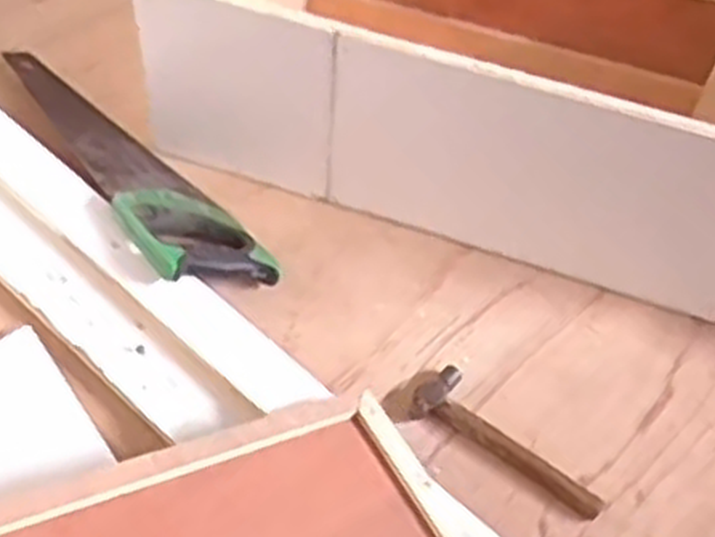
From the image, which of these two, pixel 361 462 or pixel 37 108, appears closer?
pixel 361 462

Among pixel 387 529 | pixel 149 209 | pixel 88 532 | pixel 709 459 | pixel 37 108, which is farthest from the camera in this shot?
pixel 37 108

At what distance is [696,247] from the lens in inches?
34.42

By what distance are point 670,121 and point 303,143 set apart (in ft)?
1.138

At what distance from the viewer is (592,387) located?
89.9cm

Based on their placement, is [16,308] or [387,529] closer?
[387,529]

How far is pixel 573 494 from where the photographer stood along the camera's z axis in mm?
824

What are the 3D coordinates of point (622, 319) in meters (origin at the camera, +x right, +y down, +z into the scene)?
(0.261, 0.050, 0.944)

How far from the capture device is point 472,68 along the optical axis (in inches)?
31.92

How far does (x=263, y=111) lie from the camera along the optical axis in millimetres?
919

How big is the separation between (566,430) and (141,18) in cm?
53.5

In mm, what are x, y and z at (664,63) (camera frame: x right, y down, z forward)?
(342, -228, 1052)

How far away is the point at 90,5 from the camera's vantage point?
1.113m

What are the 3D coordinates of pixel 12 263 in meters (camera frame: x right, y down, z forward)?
(-0.323, -0.006, 0.921)

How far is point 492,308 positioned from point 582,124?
20.7cm

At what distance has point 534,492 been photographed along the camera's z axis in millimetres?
832

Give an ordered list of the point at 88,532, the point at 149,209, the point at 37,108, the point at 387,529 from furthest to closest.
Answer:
the point at 37,108 → the point at 149,209 → the point at 387,529 → the point at 88,532

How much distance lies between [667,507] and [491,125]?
36.3 cm

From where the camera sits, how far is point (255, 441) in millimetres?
769

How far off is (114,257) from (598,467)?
478 mm

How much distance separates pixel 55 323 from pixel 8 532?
0.904ft

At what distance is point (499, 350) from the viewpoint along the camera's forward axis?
905 millimetres

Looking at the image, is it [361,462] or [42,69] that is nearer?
[361,462]
